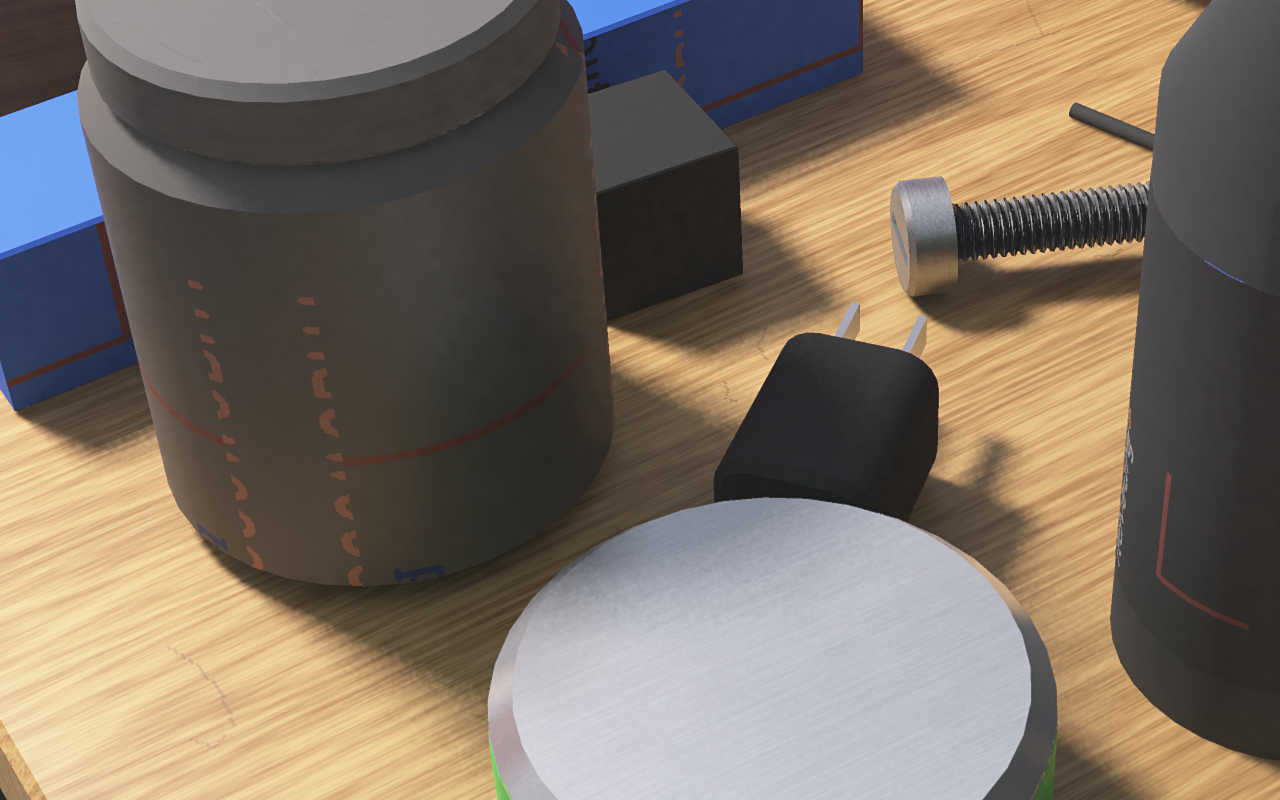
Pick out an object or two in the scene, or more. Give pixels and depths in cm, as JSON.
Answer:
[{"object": "charger", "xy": [839, 424], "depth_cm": 42.5}]

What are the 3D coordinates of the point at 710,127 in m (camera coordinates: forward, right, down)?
(0.489, 0.014, -0.053)

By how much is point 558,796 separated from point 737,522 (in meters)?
0.061

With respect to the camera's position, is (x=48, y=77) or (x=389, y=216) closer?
(x=389, y=216)

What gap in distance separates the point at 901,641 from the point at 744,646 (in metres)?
0.024

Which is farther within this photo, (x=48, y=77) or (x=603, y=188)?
(x=48, y=77)

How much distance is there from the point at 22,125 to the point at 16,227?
0.034m

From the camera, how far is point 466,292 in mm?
401

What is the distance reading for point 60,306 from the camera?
476mm

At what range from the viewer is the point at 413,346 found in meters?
0.403

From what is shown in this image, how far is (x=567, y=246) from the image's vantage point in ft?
1.366

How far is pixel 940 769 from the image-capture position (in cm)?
35.9

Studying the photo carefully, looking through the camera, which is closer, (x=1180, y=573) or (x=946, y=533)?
(x=1180, y=573)

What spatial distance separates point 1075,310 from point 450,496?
0.138 m

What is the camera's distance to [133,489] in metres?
0.466

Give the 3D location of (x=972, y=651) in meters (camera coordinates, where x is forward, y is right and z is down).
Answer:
(0.376, 0.050, 0.037)

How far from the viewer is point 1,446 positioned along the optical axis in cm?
47.8

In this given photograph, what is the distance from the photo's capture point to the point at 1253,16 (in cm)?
33.9
